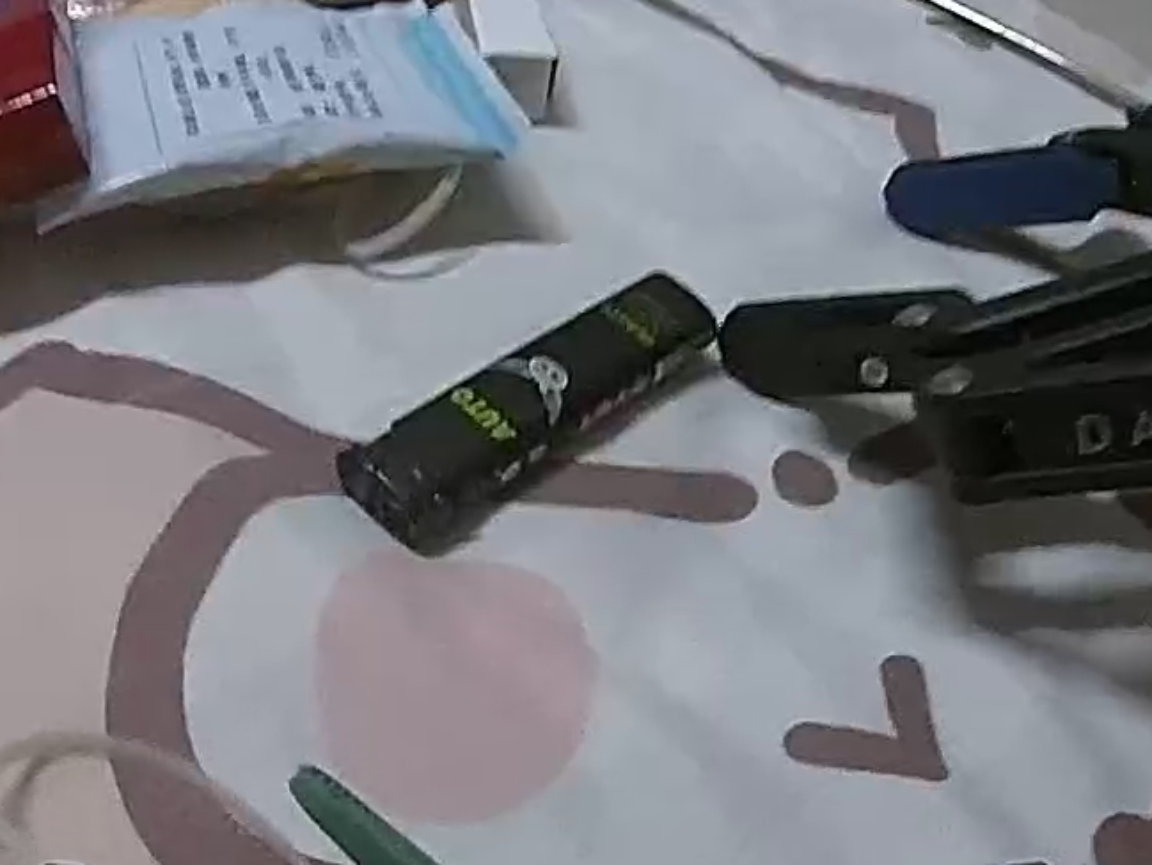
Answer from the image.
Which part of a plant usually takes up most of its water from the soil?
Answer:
The roots usually take up most of a plant's water.
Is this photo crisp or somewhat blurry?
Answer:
The photo is somewhat blurry, with soft edges and smeared small print.
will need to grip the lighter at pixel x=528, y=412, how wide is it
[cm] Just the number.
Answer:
2.0
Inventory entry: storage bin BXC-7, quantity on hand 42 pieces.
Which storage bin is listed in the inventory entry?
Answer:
The storage bin listed is BXC-7.
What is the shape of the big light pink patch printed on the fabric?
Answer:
Roughly round
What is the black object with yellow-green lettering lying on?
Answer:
It is lying on a pale cloth printed with pink and brownish shapes.
